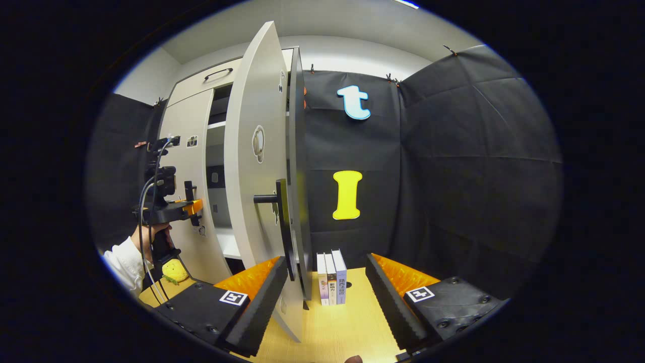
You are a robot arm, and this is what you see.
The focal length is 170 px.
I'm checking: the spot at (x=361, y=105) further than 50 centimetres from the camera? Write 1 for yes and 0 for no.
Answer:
1
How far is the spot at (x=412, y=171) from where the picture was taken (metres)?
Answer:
~0.871 metres
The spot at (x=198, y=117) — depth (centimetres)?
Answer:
~34.1 centimetres
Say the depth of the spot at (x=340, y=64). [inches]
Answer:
~34.0 inches
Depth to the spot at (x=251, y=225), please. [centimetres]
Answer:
~15.0 centimetres
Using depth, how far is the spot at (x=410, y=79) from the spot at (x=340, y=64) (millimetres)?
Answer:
~515 millimetres
